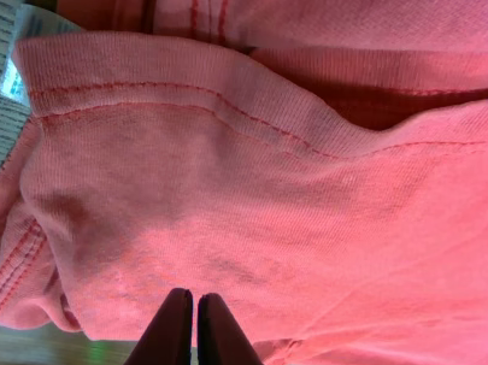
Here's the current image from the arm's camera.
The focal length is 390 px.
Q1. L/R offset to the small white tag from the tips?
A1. left 40 mm

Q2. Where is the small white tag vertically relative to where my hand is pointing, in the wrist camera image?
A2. up 63 mm

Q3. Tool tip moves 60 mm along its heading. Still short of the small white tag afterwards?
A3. nope

